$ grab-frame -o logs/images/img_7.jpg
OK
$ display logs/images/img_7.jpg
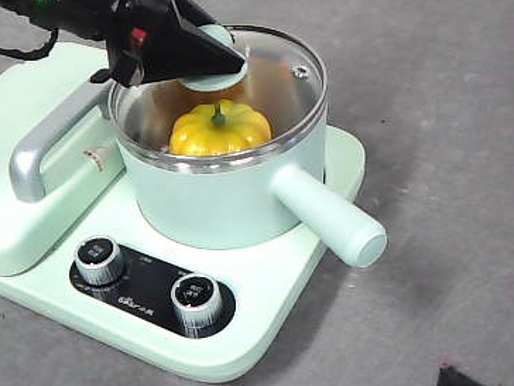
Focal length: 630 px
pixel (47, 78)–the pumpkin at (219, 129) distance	0.208 m.
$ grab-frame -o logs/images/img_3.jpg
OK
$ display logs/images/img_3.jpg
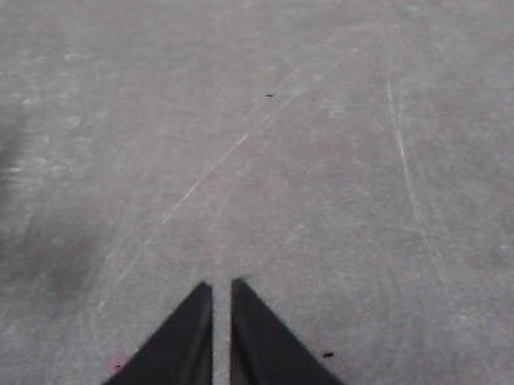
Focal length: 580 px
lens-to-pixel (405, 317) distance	0.278 m.
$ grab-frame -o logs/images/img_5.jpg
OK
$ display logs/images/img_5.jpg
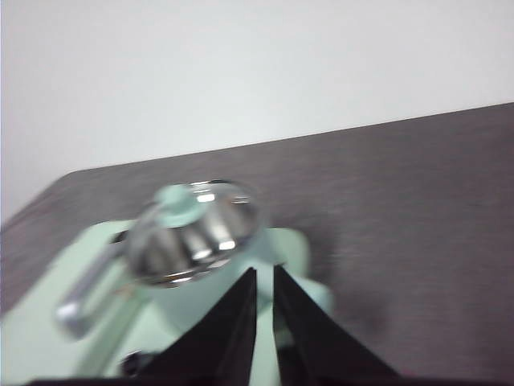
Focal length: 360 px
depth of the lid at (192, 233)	0.378 m.
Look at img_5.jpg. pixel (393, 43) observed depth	0.675 m.
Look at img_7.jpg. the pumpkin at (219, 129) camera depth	0.495 m.
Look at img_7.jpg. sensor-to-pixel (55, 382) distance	0.461 m.
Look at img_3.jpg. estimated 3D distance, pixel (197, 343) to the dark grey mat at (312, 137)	0.322 m.
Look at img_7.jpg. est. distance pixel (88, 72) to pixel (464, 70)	0.387 m.
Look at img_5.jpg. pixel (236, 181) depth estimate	0.740 m.
